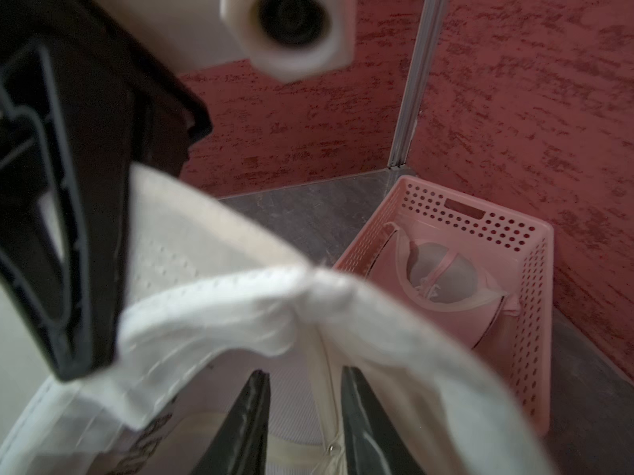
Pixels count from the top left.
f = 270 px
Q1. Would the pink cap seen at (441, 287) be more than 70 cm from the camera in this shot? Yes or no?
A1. No.

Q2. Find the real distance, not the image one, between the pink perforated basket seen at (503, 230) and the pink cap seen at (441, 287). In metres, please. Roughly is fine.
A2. Best guess: 0.16 m.

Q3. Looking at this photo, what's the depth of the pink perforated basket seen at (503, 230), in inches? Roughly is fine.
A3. Looks like 20 in.

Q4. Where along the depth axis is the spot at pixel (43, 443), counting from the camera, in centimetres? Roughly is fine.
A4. It's 7 cm away.

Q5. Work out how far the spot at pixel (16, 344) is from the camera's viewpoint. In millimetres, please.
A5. Around 76 mm.

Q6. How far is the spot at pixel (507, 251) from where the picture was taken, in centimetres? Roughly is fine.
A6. About 51 cm from the camera.

